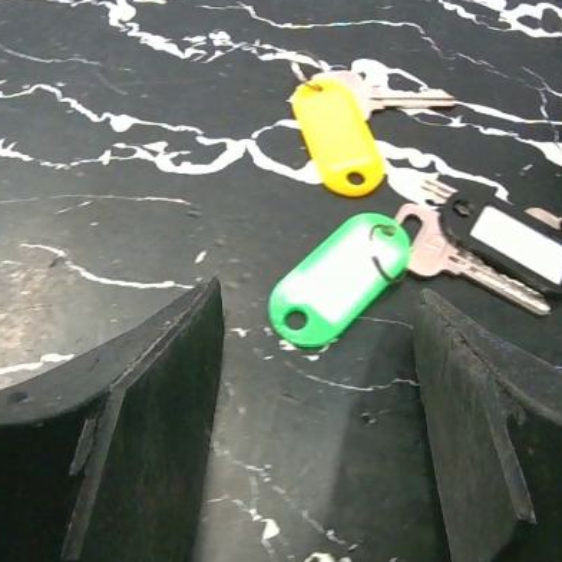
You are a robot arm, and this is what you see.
### Loading items starting from the right side of the image, is the silver key at (435,255) loaded before or after the green tag at (317,301)?
Before

### Is pulling the yellow tag at (343,148) to the left in the photo a way to move it away from the silver key at (435,255)?
Yes

### If this photo were rotated 180 degrees, which would then sit nearer the bottom edge, the yellow tag at (343,148) or the green tag at (317,301)?
The yellow tag

